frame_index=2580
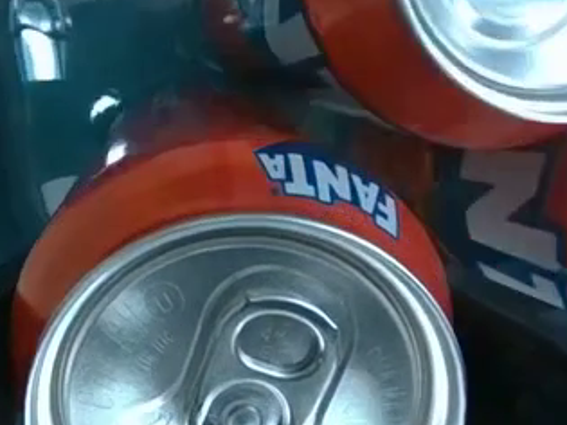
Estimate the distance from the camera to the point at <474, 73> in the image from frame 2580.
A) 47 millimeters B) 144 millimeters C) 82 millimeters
C)
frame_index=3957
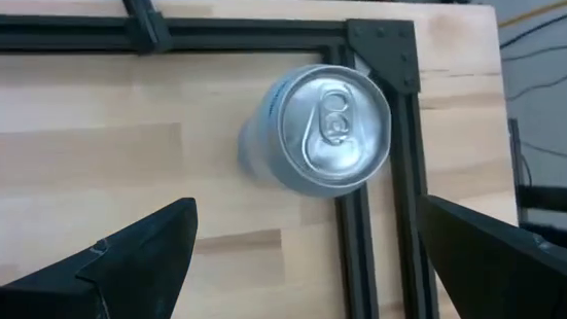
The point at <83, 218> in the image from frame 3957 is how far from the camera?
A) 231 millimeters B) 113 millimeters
A)
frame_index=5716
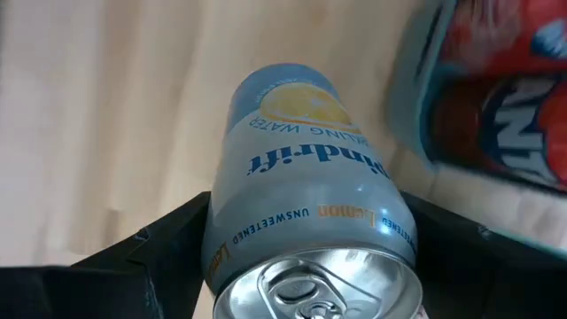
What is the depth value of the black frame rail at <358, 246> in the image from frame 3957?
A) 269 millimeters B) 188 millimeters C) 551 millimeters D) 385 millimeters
A)
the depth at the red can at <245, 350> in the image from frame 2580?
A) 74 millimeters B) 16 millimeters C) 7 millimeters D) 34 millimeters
A)
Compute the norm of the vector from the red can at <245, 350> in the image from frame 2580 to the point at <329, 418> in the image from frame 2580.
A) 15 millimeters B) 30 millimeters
A)
